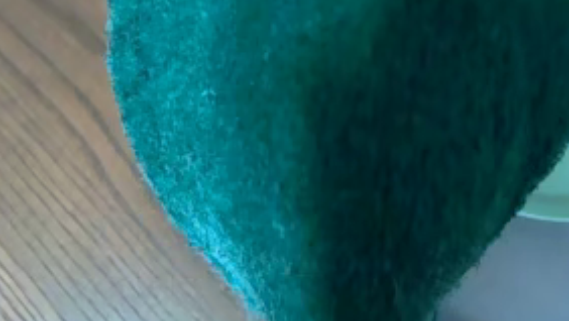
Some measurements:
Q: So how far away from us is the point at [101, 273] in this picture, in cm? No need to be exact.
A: Approximately 31 cm.
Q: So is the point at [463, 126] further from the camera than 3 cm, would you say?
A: Yes.
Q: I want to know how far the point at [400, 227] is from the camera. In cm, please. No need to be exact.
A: Approximately 6 cm.
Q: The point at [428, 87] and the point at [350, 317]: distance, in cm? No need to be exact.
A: Approximately 2 cm.
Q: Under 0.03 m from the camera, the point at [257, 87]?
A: No.
